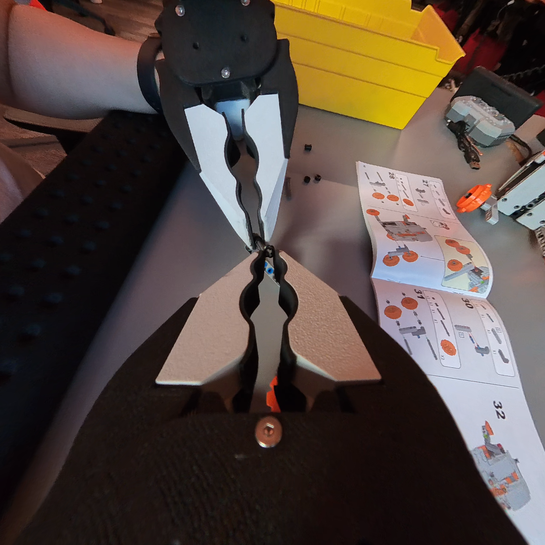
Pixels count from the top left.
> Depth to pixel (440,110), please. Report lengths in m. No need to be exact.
About 0.44 m from the camera.
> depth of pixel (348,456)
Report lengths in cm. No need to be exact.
It's roughly 5 cm from the lens.
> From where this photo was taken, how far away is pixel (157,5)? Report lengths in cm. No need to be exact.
Estimated at 220 cm.
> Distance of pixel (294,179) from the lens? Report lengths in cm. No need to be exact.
Maybe 28 cm.
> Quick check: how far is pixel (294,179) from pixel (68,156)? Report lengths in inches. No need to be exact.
Straight line: 9 in.
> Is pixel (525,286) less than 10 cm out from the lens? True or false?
False
